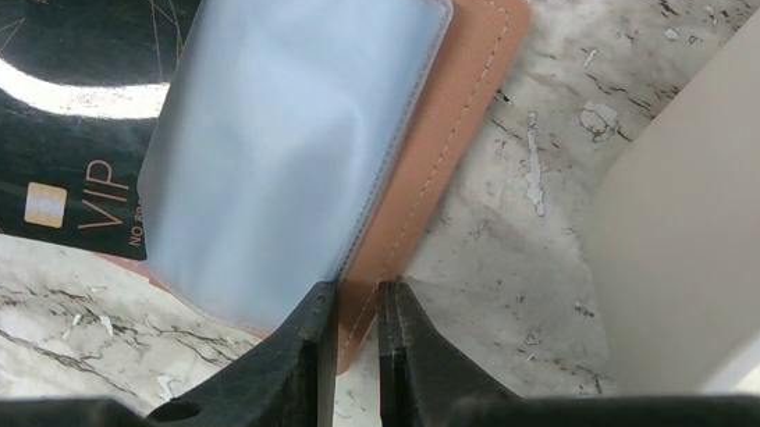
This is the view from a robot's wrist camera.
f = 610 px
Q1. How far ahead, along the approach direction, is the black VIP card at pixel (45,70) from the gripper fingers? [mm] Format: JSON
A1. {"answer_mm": 29}

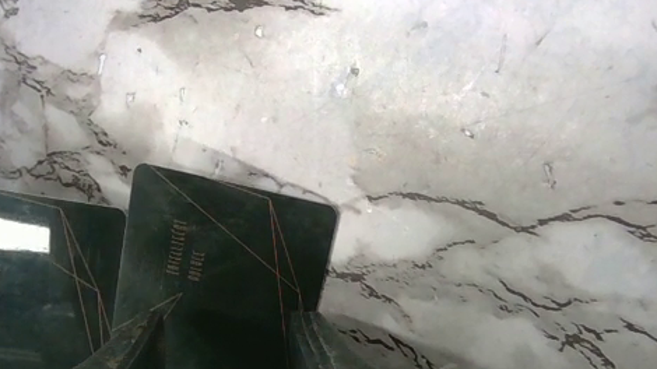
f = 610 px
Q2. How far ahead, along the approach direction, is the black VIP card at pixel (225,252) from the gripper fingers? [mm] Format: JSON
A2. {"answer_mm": 17}

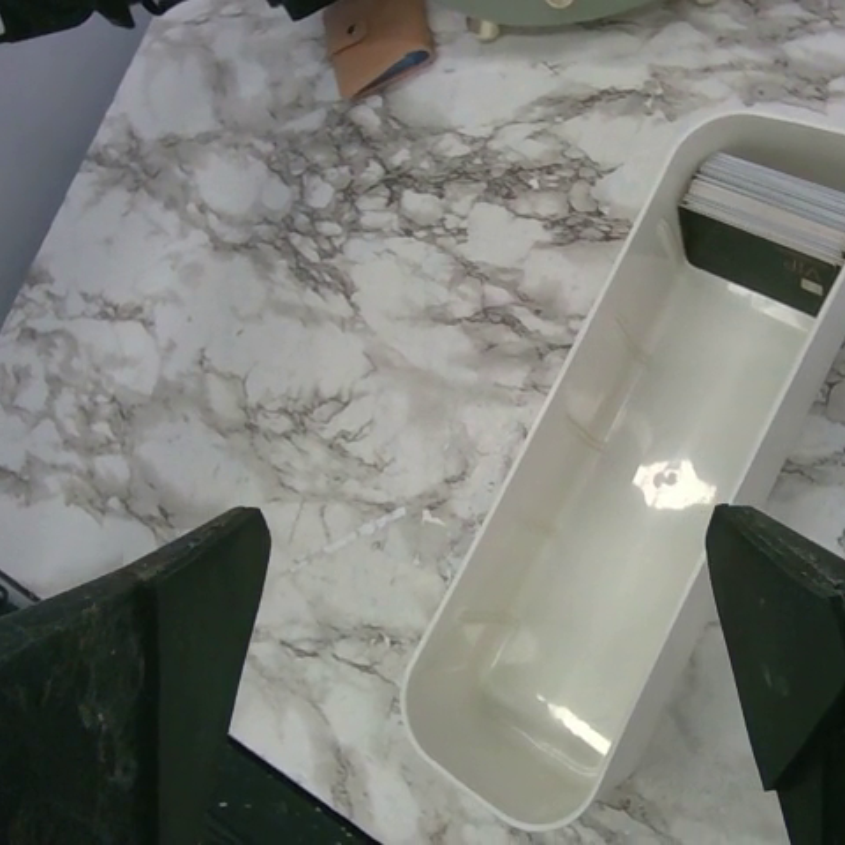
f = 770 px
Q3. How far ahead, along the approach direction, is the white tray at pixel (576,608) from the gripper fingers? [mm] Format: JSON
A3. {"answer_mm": 107}

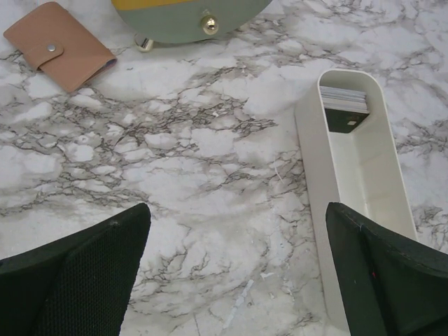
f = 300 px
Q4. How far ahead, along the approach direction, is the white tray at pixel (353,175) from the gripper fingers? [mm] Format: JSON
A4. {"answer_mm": 206}

